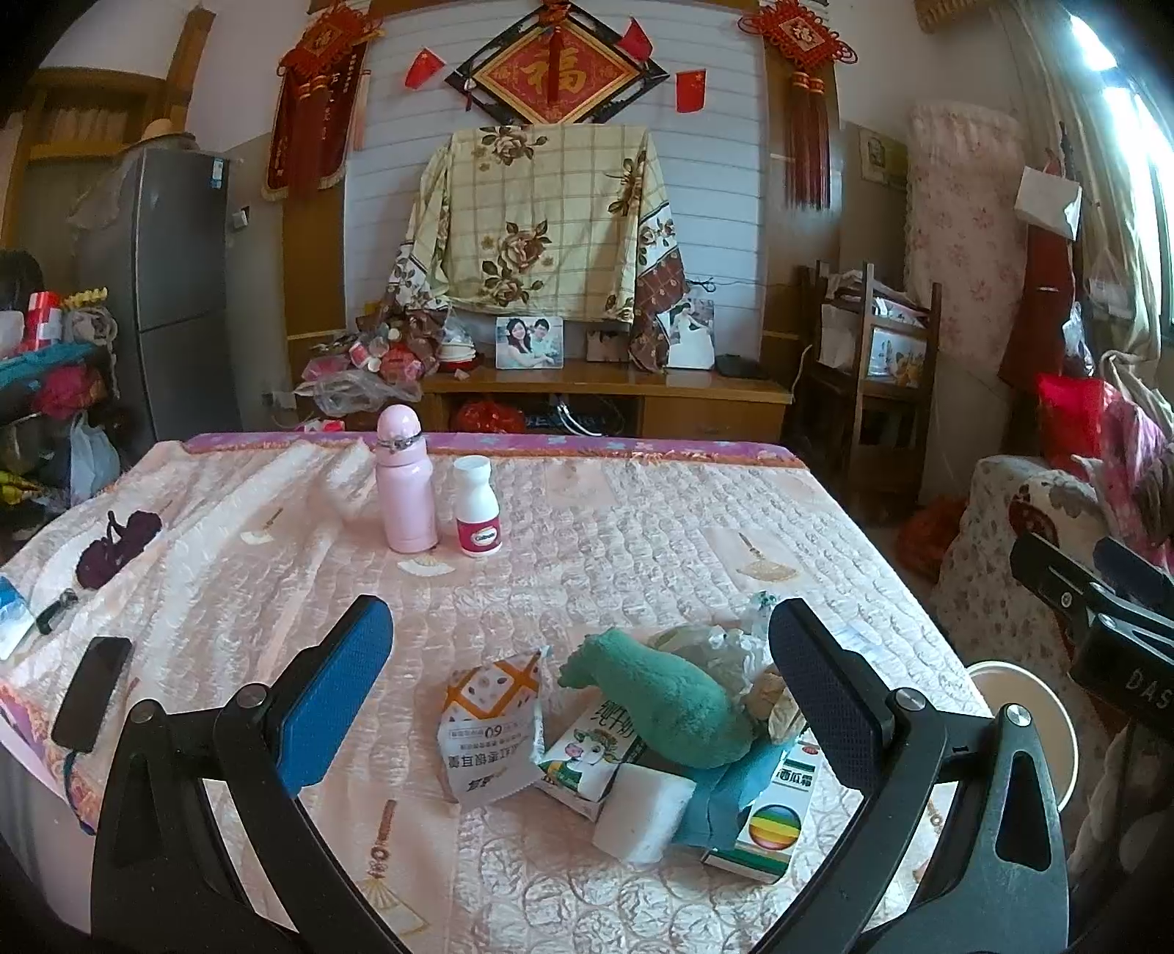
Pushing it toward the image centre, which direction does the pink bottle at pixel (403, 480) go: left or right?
Right

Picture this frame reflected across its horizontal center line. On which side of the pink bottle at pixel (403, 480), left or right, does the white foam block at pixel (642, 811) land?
Right

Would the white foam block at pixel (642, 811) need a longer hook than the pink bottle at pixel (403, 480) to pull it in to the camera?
No

